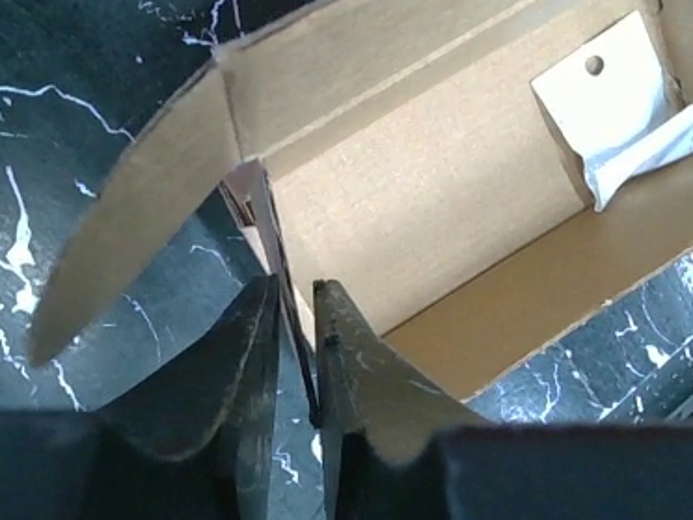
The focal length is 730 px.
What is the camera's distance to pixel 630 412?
1.099 ft

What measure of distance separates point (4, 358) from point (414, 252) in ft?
0.50

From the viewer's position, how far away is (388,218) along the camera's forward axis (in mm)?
273

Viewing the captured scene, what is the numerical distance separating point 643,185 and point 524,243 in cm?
5.4

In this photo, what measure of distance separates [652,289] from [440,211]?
0.10m

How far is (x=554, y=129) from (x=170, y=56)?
0.487 ft

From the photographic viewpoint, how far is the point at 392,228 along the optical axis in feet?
0.90

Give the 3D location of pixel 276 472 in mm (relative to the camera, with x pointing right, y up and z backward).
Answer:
(-27, -81, -288)

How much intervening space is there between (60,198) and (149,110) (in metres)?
0.04

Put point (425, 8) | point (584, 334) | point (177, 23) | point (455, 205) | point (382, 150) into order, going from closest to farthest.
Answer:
point (425, 8) → point (177, 23) → point (382, 150) → point (455, 205) → point (584, 334)

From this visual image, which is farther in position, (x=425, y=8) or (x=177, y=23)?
(x=177, y=23)

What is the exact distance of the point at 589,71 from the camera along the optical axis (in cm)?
28.2

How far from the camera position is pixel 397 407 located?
8.2cm

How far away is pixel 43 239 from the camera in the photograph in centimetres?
23.9

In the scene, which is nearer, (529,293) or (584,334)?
(529,293)

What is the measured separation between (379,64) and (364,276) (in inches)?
6.12

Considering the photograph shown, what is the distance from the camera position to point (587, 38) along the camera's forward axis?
276mm

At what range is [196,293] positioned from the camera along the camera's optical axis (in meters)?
0.26

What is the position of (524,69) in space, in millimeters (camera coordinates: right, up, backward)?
(66, 71, -270)

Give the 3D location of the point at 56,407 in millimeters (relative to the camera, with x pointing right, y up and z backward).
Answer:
(-102, -52, -256)

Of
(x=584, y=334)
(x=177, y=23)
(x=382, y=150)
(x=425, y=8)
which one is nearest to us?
(x=425, y=8)

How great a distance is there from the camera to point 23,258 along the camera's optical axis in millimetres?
239

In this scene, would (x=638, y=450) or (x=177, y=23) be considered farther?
(x=177, y=23)
